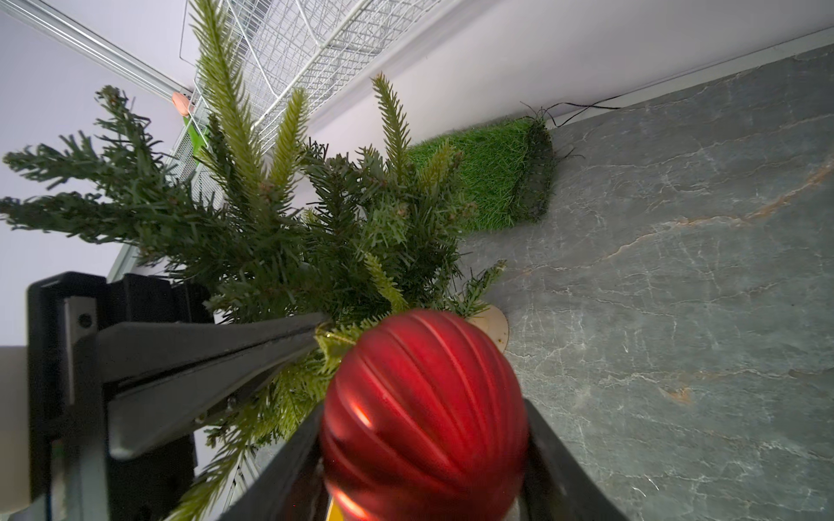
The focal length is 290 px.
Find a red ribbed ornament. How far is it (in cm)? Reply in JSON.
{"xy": [424, 435], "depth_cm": 6.7}
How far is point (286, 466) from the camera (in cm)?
6.6
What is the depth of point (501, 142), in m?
0.417
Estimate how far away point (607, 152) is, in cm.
35.7
